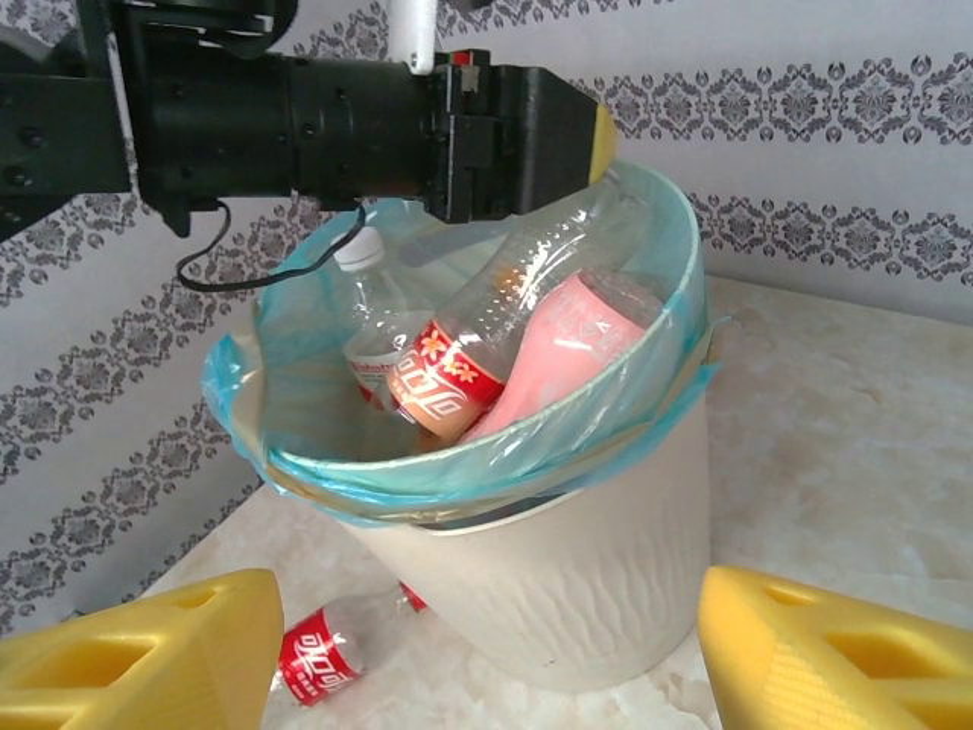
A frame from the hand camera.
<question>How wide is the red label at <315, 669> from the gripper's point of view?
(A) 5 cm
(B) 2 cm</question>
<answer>(A)</answer>
